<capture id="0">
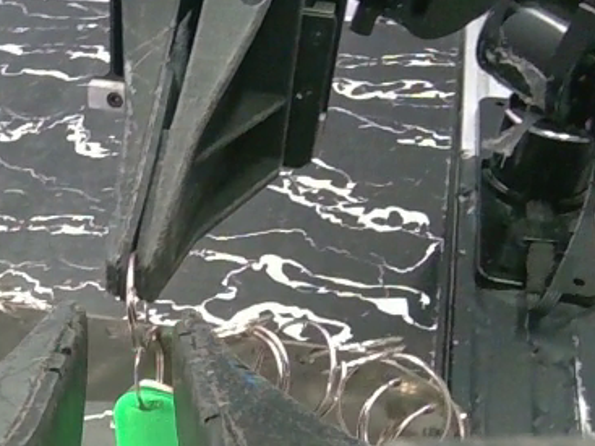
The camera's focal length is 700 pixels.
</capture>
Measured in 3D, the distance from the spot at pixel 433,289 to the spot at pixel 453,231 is 56 mm.
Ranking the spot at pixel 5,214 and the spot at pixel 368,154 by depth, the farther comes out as the spot at pixel 368,154.
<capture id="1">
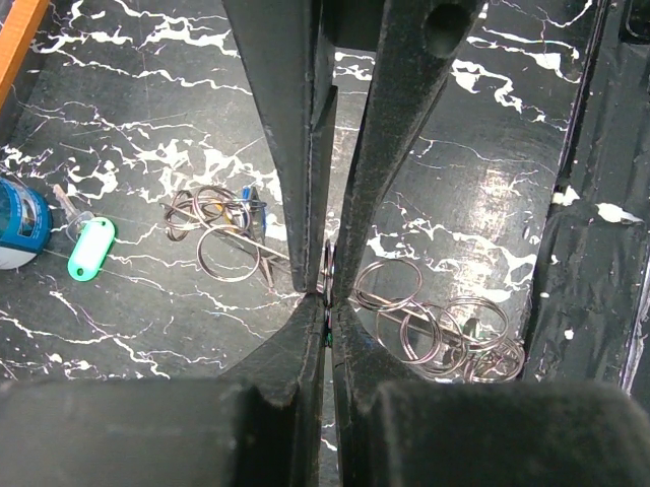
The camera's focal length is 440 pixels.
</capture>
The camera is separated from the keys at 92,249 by 322 mm.
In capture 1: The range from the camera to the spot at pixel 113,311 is 317 mm.
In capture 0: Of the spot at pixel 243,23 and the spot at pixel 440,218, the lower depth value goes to the spot at pixel 243,23.
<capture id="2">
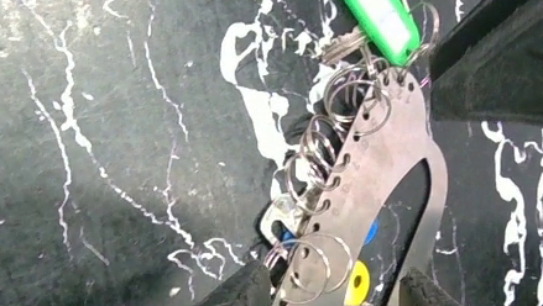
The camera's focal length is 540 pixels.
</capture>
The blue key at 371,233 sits 223 mm from the camera.
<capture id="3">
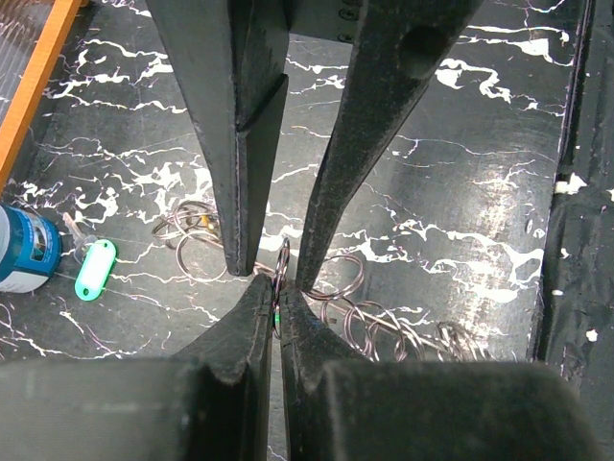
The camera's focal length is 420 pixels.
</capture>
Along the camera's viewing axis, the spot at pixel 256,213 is 119 mm out.
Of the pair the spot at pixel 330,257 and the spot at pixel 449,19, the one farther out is the spot at pixel 330,257.
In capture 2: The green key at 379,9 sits 214 mm from the camera.
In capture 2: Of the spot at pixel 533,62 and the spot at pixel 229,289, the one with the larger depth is the spot at pixel 533,62.
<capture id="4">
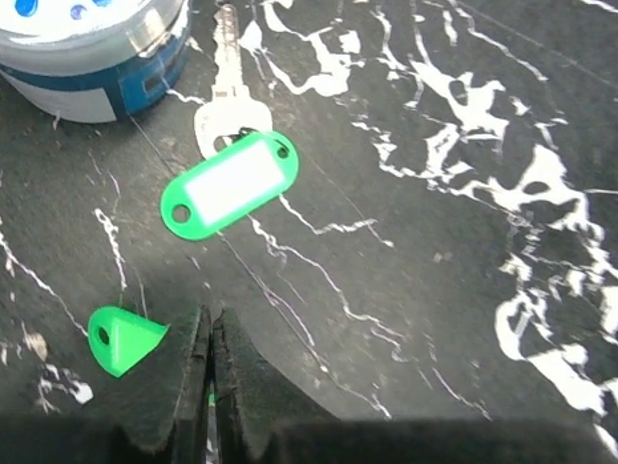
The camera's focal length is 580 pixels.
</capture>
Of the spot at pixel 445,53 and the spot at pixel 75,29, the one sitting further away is the spot at pixel 445,53.
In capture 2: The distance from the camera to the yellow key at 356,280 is 220 mm.
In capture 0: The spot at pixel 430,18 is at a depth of 308 mm.
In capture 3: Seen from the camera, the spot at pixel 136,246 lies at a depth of 315 mm.
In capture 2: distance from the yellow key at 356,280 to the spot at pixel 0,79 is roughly 146 mm
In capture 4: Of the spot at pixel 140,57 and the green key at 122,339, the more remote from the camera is the green key at 122,339.
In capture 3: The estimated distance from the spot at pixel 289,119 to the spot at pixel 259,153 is 220 mm.
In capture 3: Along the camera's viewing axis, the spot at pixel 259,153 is 109 mm out.
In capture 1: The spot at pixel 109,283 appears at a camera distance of 321 mm.
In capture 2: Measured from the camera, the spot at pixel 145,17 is 168 mm away.
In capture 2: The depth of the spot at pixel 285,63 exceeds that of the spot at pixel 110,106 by 34 mm.
